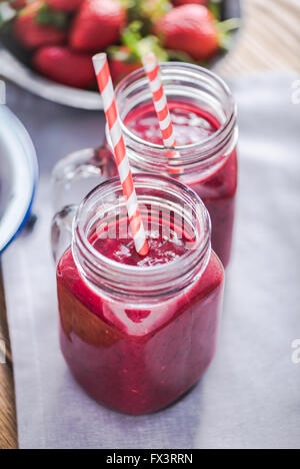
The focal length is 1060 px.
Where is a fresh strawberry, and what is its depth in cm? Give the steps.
Pixel: (189, 31)
Edges: (161, 18), (219, 45)
Apparent span = √((219 - 161)² + (45 - 18)²) = 64 px
Physical span ≈ 4.2 cm
Distance = focal length × physical span / apparent span = 1060 × 4.2 / 64 = 69.6 cm
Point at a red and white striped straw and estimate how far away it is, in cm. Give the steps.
Pixel: (119, 151)
Edges: (99, 55), (143, 254)
Apparent span = √((143 - 99)² + (254 - 55)²) = 204 px
Physical span ≈ 9.6 cm
Distance = focal length × physical span / apparent span = 1060 × 9.6 / 204 = 49.9 cm
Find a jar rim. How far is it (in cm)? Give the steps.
Pixel: (139, 270)
Edges: (72, 242), (210, 228)
Apparent span = √((210 - 72)² + (242 - 228)²) = 139 px
Physical span ≈ 6.5 cm
Distance = focal length × physical span / apparent span = 1060 × 6.5 / 139 = 49.6 cm
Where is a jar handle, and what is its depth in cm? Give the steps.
Pixel: (75, 190)
Edges: (54, 259), (94, 149)
Apparent span = √((94 - 54)² + (259 - 149)²) = 117 px
Physical span ≈ 6.6 cm
Distance = focal length × physical span / apparent span = 1060 × 6.6 / 117 = 59.8 cm
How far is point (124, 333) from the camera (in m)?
0.508
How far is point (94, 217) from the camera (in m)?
0.523
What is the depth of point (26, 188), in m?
0.601
